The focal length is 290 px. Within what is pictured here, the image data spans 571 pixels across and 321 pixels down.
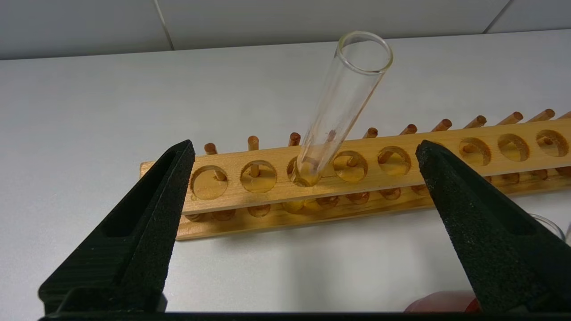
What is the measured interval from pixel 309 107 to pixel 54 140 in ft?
0.85

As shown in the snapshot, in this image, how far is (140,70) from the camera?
323 millimetres

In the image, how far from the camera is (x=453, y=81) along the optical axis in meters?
0.34

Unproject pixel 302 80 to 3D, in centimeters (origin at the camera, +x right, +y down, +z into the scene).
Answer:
(2.2, -8.9, 32.8)

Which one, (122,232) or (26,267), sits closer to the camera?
(122,232)

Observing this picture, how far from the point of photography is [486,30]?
377 millimetres

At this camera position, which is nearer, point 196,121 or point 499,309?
point 499,309

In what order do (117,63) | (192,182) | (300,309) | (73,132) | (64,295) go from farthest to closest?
(117,63) → (73,132) → (300,309) → (192,182) → (64,295)

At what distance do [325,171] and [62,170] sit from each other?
0.813ft

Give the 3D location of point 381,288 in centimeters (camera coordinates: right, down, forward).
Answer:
(8.1, 10.7, 23.5)

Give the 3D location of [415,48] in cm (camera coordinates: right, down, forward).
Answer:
(16.8, -13.8, 36.1)

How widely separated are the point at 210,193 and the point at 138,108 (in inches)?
7.04

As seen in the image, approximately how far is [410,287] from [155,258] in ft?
0.74

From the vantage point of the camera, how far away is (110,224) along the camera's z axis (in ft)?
0.25

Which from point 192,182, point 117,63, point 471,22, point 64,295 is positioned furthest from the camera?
point 471,22

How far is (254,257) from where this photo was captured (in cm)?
24.1

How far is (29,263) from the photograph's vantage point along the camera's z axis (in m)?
0.23

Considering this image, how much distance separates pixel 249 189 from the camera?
17.7cm

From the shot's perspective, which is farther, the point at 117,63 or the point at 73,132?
the point at 117,63

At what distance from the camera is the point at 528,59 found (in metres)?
0.36

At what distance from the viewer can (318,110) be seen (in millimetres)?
120

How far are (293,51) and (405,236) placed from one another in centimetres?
23.9

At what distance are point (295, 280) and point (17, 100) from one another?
335 millimetres
